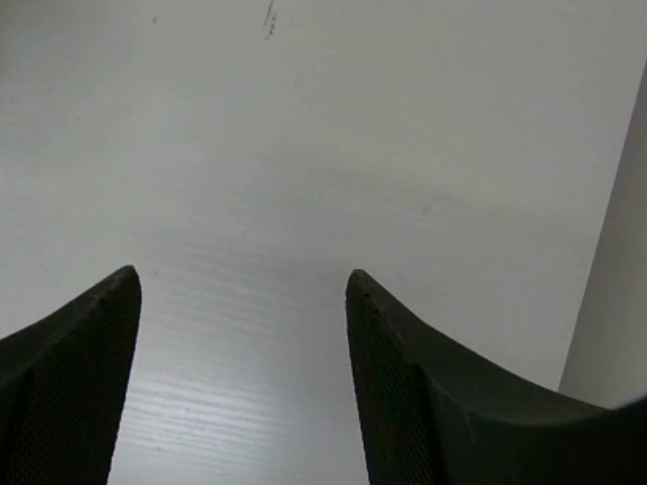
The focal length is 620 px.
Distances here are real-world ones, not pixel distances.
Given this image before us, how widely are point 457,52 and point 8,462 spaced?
0.321 m

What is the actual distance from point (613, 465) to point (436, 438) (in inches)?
1.27

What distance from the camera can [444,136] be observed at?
349mm

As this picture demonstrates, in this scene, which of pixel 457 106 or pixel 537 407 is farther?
pixel 457 106

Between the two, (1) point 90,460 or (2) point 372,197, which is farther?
(2) point 372,197

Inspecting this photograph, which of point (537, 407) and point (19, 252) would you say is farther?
point (19, 252)

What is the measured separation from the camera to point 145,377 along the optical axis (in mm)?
311

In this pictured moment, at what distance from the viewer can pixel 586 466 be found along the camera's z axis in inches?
1.82

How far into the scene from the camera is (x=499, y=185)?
0.366 meters

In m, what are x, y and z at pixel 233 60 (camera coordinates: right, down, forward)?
(-0.045, -0.091, 0.301)

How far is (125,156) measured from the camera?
0.290 metres

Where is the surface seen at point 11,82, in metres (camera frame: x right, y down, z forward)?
(-0.143, -0.073, 0.266)

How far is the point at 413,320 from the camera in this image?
113 mm

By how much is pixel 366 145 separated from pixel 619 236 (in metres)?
0.182

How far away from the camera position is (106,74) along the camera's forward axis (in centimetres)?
28.1

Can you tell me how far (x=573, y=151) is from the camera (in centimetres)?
38.0

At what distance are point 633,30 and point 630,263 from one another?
5.62 inches

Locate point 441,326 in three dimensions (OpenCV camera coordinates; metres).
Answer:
(0.067, 0.048, 0.367)

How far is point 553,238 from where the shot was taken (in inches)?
15.14

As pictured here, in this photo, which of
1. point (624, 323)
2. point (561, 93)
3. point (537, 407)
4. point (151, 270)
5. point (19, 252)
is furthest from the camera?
point (624, 323)

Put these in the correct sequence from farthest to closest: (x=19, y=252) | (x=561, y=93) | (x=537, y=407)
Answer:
(x=561, y=93) > (x=19, y=252) > (x=537, y=407)

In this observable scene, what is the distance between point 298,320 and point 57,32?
0.617 ft

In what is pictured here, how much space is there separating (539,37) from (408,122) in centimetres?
9.7
